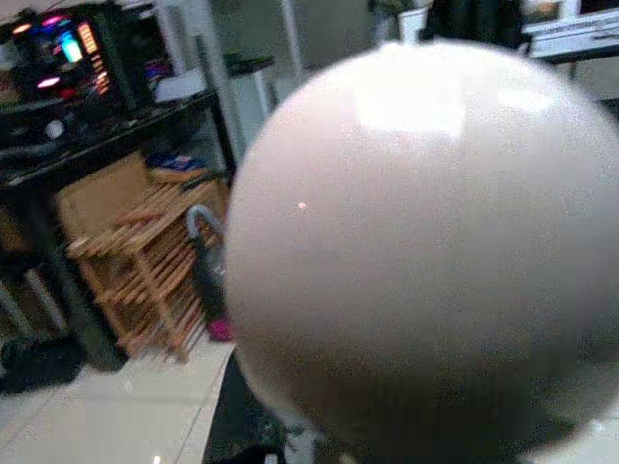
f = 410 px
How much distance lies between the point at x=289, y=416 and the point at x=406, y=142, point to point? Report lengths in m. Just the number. 0.057
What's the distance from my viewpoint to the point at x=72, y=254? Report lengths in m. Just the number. 1.099
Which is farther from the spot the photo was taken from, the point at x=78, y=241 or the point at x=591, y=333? point at x=78, y=241
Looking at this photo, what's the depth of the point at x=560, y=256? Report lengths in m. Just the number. 0.060
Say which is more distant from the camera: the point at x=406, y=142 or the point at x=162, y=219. point at x=162, y=219
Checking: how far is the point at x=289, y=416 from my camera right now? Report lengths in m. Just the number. 0.081
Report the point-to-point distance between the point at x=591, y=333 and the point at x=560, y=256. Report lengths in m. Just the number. 0.015
